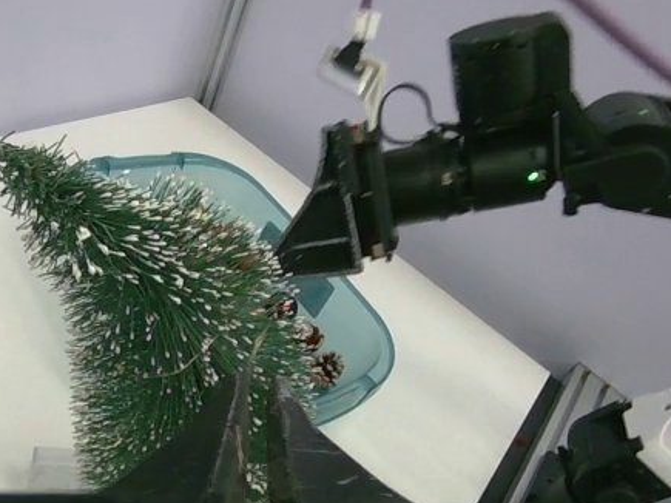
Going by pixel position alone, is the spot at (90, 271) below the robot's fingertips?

No.

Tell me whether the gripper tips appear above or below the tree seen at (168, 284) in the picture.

Below.

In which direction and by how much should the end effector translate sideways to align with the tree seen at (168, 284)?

2.2 cm to the left.

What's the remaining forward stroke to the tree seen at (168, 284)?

2.4 cm.

